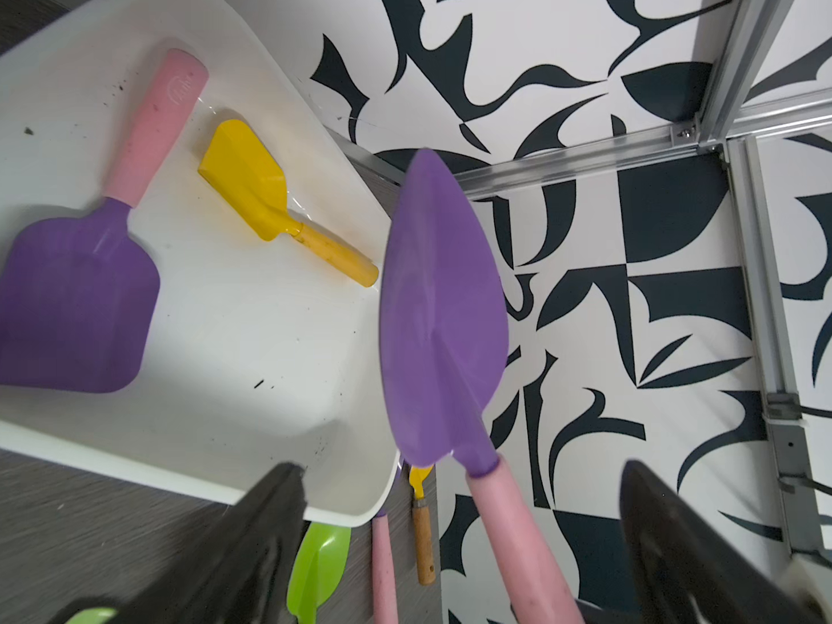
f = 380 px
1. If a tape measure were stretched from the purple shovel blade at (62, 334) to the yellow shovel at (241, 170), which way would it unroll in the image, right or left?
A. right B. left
A
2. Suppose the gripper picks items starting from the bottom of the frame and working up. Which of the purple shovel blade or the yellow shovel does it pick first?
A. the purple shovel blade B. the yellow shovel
A
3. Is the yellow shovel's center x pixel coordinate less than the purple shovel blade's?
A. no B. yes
A
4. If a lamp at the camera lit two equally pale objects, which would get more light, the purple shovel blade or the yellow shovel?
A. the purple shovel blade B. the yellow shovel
A
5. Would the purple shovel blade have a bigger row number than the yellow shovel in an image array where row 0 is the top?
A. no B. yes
B
